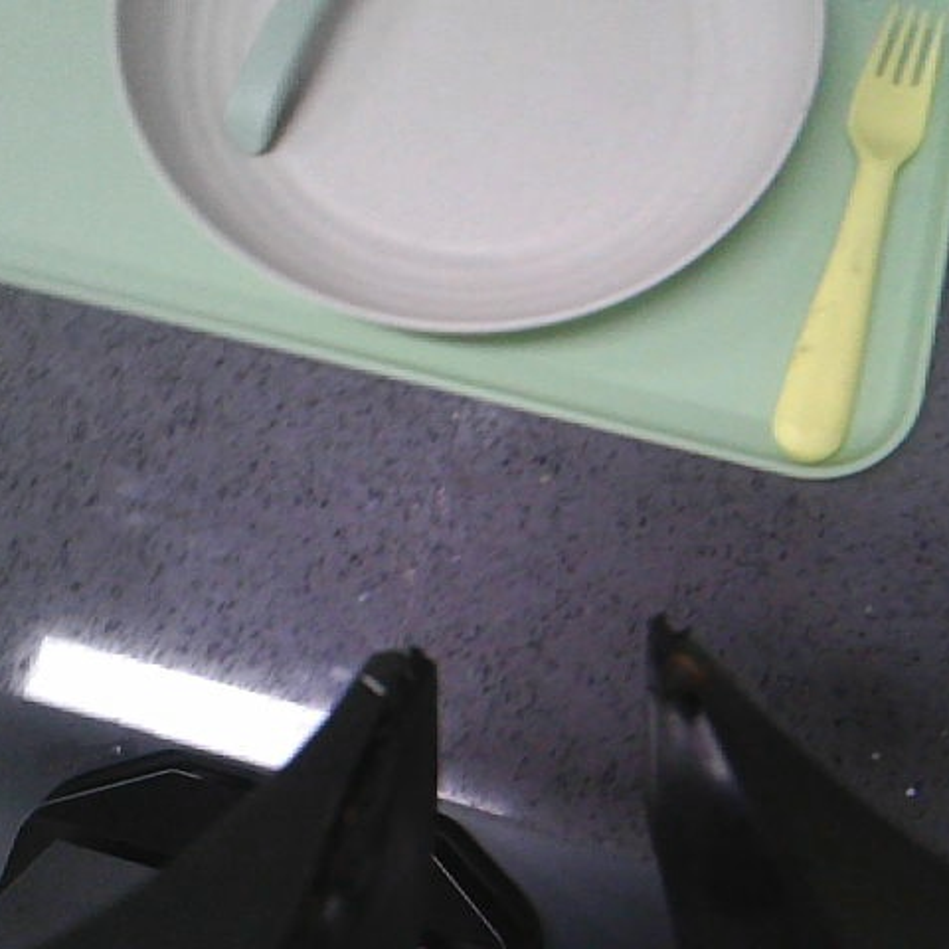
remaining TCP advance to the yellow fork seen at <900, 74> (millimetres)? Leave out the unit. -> 261
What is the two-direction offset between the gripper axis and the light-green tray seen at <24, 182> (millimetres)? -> left: 172 and up: 39
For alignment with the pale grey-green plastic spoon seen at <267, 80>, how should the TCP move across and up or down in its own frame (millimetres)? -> left: 89 and up: 72
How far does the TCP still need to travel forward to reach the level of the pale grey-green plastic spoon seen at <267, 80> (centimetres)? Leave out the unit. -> 25.2
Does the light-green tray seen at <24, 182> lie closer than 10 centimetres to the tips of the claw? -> no
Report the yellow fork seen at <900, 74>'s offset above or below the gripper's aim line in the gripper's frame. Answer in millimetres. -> up: 74
